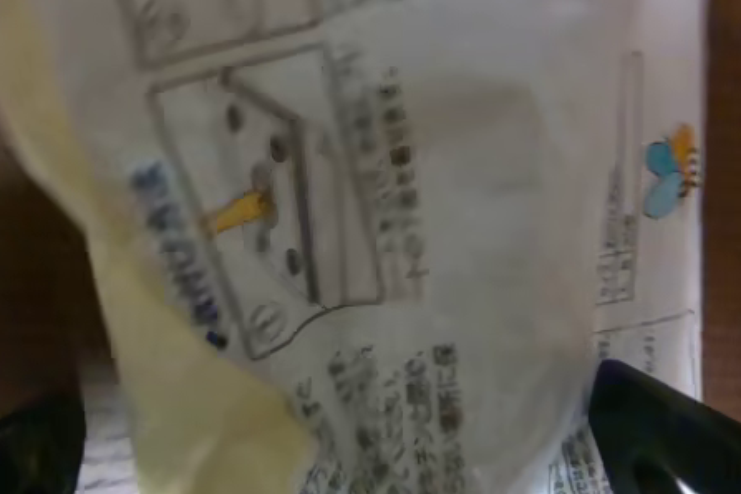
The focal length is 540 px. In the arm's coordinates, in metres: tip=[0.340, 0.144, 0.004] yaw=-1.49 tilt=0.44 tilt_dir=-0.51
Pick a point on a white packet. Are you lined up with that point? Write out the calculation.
White packet: at (332, 115)
Spot straight below the gripper: (317, 427)
Gap right in the picture ~ -0.007 m (measured in the arm's xy plane; from this camera angle, the point appears right of the landing spot)
Gap up in the picture ~ 0.050 m
Picture right, in the arm's axes = (cos(yaw), sin(yaw)) = (cos(-1.49), sin(-1.49)) = (0.081, -0.997)
Picture up, in the arm's axes = (-sin(yaw), cos(yaw)) = (0.997, 0.081)
Move = gap right * picture right + gap up * picture up = -0.007 * (0.081, -0.997) + 0.050 * (0.997, 0.081) = (0.049, 0.011) m
Goal = tip + move = (0.340, 0.144) + (0.049, 0.011) = (0.389, 0.155) m
Length of the move = sqrt(0.049**2 + 0.011**2) = 0.050 m
Lined up (within 0.02 m)? 0.050 >= 0.02, so no
